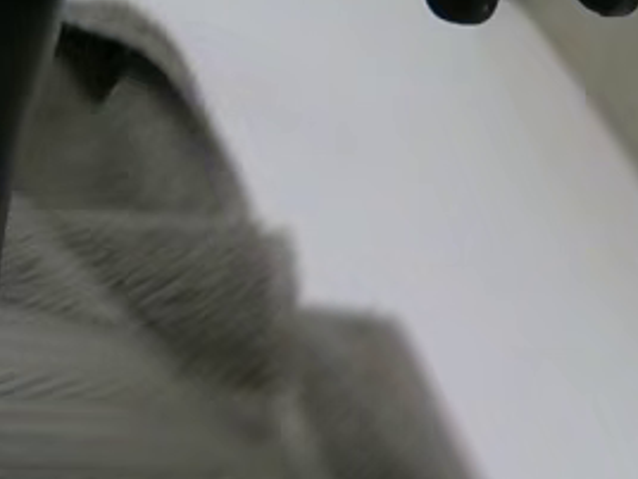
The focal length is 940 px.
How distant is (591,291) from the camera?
1.977 ft

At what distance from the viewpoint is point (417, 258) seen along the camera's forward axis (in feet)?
1.707

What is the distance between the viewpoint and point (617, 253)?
67.5 cm

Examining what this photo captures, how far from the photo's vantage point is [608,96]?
0.876 meters

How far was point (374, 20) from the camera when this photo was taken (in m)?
0.724

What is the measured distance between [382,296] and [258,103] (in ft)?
0.473

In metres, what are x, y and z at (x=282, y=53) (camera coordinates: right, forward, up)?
(-0.021, 0.605, 0.114)

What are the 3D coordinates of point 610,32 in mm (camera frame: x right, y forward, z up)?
(278, 896, 197)

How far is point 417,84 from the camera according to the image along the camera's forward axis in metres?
0.685

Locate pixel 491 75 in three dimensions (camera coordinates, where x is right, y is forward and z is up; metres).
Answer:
(0.143, 0.784, 0.135)

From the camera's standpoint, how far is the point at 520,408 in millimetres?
457

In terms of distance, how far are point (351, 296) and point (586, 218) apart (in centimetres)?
29.5

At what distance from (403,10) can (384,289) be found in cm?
35.6

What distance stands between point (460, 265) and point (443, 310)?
5.1 centimetres

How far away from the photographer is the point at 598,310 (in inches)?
23.18

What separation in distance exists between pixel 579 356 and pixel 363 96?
217 mm

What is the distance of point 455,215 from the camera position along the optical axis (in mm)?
577
